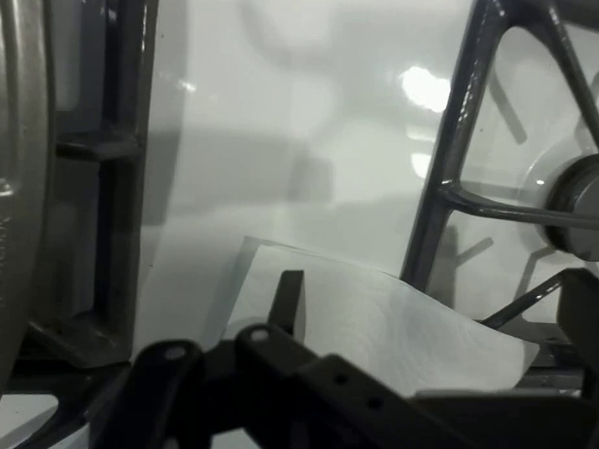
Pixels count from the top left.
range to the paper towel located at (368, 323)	280 millimeters
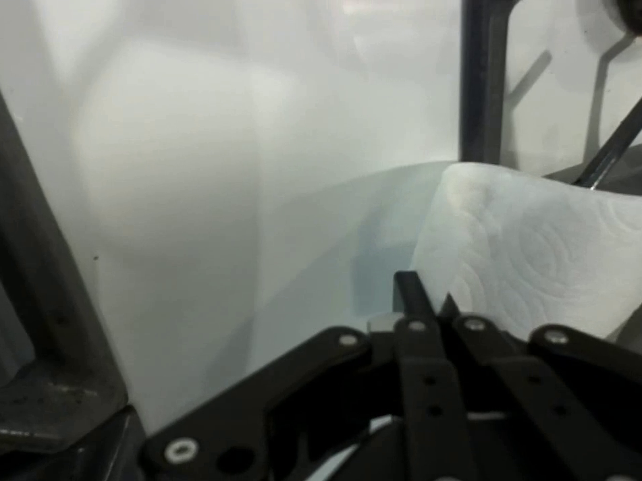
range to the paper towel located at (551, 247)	163 millimeters
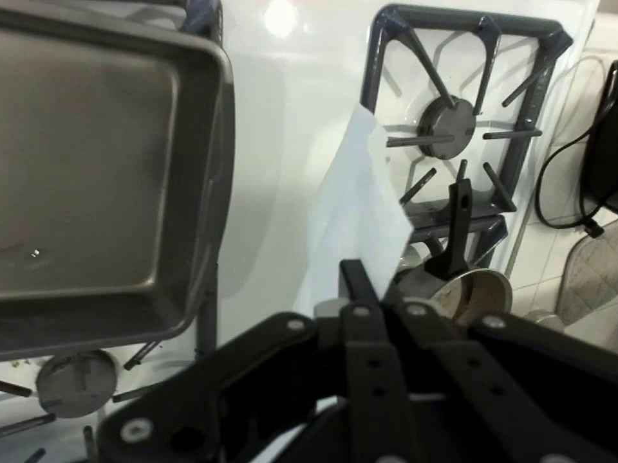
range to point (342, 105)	444 millimeters
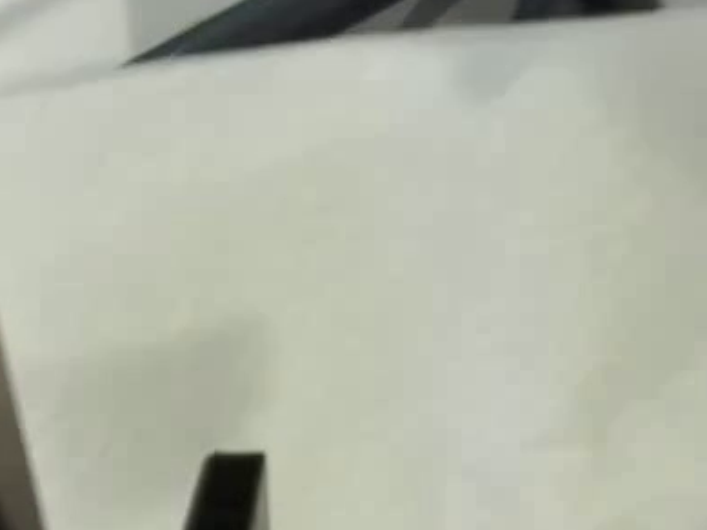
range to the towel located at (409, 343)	317 millimeters
